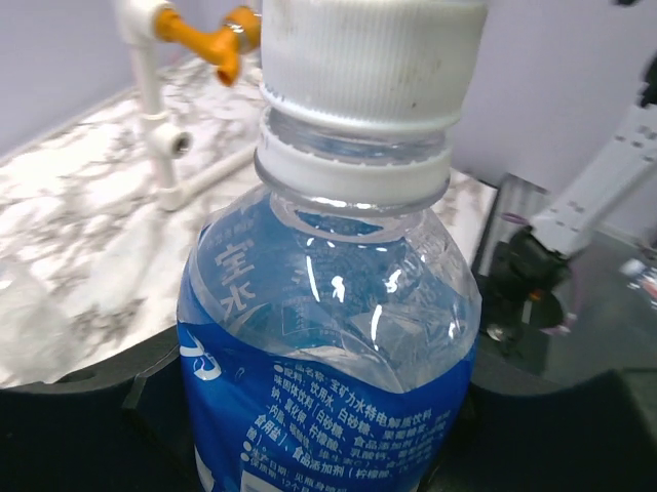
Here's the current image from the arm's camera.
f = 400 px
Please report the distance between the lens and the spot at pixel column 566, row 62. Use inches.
25.8 in.
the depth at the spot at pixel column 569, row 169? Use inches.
30.6 in.
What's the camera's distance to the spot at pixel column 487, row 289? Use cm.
63.6 cm.
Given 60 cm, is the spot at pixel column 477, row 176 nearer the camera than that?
No.
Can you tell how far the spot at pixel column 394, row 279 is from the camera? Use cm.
7.2 cm.
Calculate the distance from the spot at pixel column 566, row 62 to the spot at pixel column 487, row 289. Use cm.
40.0 cm.
